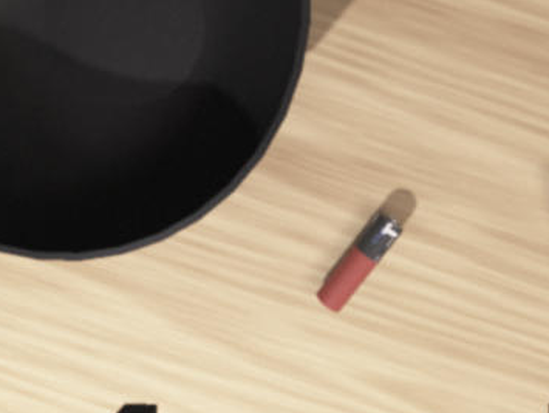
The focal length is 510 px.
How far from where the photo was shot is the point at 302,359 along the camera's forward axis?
0.260 meters

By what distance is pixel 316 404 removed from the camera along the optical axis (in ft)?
0.867

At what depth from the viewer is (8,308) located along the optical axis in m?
0.281

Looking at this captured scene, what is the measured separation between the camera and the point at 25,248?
198 mm

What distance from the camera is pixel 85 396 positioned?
0.936 ft

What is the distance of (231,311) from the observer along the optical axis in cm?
26.1

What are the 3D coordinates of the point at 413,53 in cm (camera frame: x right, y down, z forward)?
(6.3, -6.9, 21.9)

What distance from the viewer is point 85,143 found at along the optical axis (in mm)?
241

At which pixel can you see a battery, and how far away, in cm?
(359, 262), 23.0 cm

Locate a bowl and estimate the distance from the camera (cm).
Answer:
(64, 13), 23.8 cm

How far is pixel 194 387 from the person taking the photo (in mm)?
274
